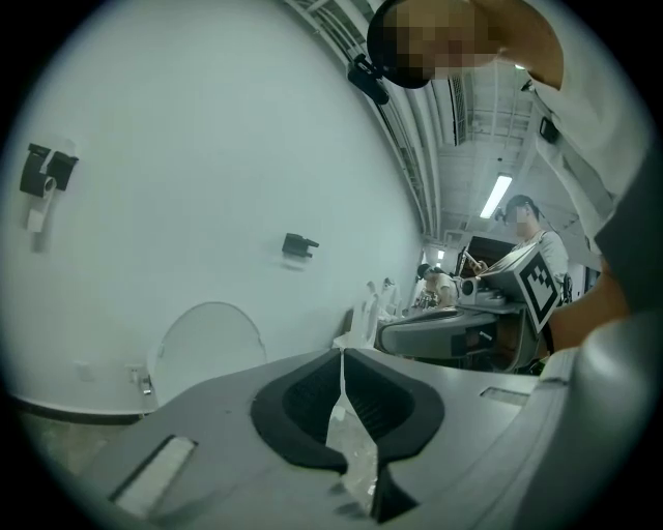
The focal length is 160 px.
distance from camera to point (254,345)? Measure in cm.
Its depth is about 43.2 centimeters.
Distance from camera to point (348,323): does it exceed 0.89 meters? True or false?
true
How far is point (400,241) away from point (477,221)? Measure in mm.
Somewhere around 1983 millimeters.
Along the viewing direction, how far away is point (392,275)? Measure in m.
It's 2.357 meters away.
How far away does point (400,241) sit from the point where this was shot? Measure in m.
2.369 meters, roughly.
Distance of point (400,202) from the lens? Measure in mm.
Estimated at 2087 millimeters.
